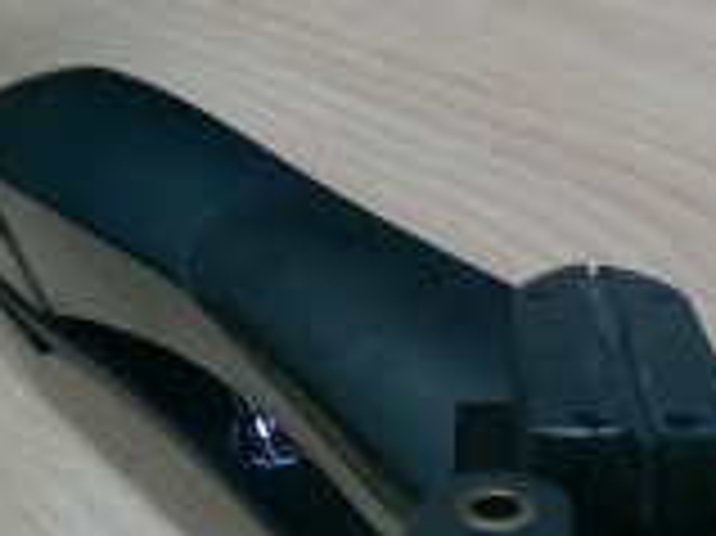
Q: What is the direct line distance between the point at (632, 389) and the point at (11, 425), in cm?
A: Straight line: 19.8 cm.
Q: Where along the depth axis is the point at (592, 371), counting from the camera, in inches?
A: Roughly 3.3 in from the viewpoint.
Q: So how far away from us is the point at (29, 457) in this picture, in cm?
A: The depth is 23.7 cm.
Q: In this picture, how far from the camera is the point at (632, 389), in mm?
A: Roughly 81 mm from the viewpoint.
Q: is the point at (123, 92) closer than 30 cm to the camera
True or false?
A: True.
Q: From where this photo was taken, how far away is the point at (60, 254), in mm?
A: Approximately 224 mm.
